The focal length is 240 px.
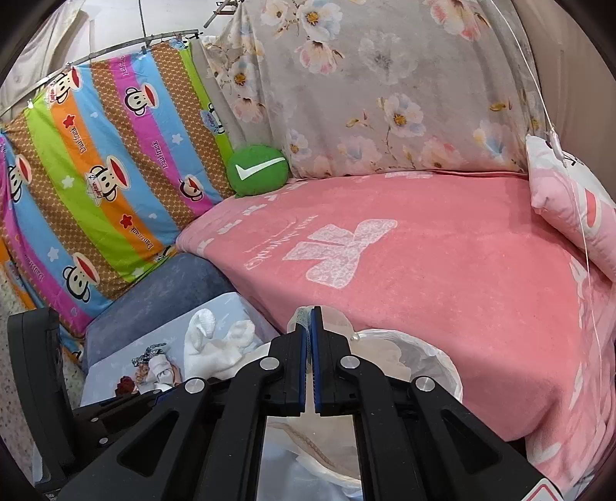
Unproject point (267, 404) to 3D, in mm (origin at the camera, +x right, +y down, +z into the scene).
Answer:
(-14, 48, 68)

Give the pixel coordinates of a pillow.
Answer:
[569, 208]

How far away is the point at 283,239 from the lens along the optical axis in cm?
71.2

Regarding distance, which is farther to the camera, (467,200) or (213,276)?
(213,276)

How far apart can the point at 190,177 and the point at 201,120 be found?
333 millimetres

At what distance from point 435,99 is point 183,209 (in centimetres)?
122.3

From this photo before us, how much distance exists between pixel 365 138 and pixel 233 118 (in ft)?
2.53

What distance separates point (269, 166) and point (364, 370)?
130.6 cm

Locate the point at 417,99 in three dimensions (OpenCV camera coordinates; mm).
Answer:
(370, -545, 620)

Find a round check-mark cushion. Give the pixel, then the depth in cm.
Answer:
[257, 169], 123.0 cm

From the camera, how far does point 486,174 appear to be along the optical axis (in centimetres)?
62.2

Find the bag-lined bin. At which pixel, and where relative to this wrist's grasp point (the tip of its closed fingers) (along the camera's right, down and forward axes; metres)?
[427,358], offset (0.179, 0.115, 0.181)

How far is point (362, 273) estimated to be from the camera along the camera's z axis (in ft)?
1.56

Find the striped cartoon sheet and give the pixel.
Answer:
[96,173]

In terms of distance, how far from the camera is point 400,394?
2.79 inches

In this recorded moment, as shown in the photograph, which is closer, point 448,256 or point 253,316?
point 448,256

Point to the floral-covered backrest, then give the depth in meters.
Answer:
(377, 84), 0.669 meters

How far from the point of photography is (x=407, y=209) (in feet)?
2.05

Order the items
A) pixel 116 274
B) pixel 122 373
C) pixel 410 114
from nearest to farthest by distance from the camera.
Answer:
pixel 122 373
pixel 410 114
pixel 116 274

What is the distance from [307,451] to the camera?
9.32 inches

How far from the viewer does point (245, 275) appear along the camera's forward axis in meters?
0.65

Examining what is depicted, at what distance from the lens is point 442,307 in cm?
34.0
